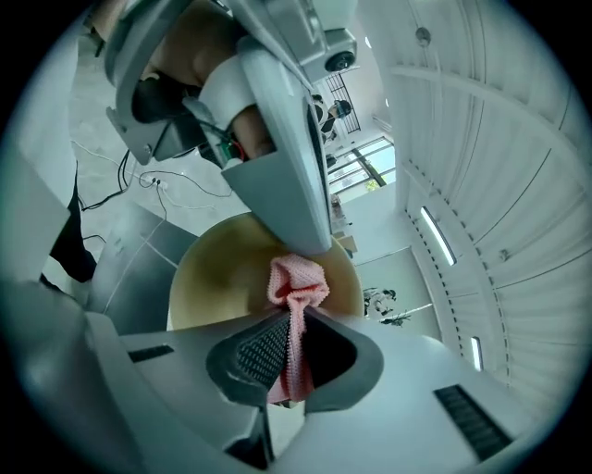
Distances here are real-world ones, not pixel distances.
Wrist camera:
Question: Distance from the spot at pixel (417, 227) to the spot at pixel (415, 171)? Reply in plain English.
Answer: Approximately 193 cm.

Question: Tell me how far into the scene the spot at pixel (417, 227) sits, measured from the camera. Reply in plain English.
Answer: Maybe 339 cm.

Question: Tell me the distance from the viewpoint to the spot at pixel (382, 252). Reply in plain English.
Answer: I'd say 394 cm.

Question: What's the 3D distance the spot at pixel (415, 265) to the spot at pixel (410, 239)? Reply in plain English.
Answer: Close to 79 cm.

